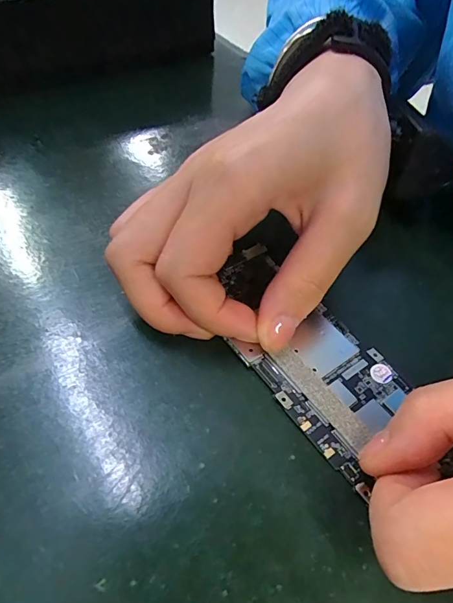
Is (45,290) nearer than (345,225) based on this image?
No

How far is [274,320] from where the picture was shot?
0.481ft

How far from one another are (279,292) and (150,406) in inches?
2.37

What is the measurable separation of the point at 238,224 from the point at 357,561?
0.107 metres

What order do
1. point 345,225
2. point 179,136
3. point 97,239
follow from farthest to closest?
point 179,136
point 97,239
point 345,225

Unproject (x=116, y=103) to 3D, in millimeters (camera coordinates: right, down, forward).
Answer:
(-88, -160, 339)

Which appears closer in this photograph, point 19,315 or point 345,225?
point 345,225

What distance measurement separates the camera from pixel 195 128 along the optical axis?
15.08 inches

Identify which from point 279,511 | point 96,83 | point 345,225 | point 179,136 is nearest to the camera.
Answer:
point 279,511

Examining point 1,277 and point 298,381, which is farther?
point 1,277

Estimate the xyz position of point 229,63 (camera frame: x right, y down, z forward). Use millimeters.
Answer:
(3, -199, 350)

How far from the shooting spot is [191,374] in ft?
0.497

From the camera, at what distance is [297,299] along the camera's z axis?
146 millimetres

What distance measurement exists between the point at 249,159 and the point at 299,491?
105 mm

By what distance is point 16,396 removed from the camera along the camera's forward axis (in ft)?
0.466

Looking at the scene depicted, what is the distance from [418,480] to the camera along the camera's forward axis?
0.370 feet

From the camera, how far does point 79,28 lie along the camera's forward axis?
28.5cm

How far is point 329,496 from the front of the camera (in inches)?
4.93

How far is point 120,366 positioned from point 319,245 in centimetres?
8.4

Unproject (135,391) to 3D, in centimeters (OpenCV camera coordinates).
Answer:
(-3.2, 3.2, 14.6)

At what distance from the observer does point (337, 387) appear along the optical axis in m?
0.148

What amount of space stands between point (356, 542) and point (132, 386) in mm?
87

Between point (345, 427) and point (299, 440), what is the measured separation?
1.6 cm
